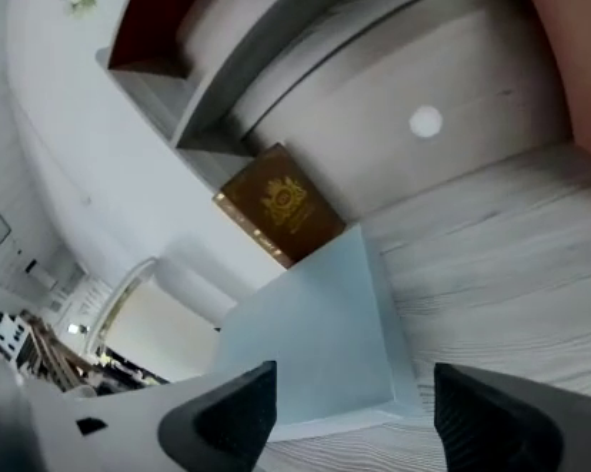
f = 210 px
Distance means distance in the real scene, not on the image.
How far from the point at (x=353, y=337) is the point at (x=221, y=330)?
12.1 in.

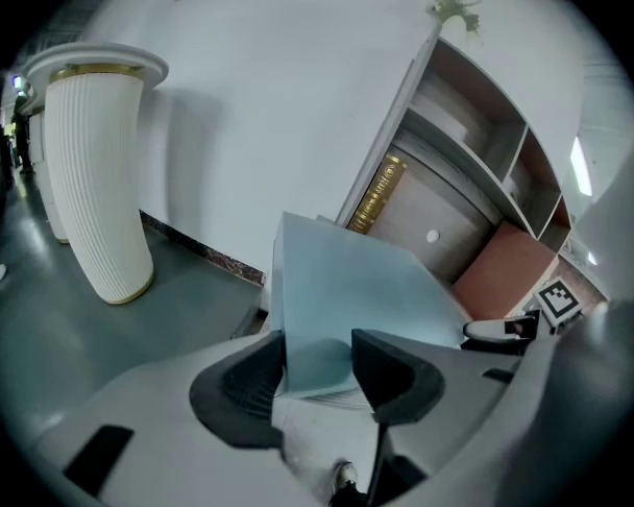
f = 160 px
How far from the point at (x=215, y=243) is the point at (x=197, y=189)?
9.7 in.

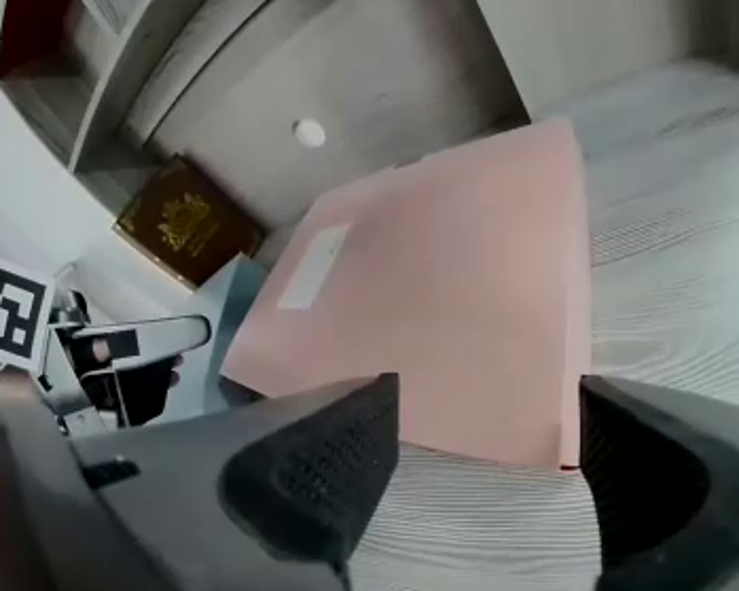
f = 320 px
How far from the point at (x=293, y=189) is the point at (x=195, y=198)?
7.1 in.

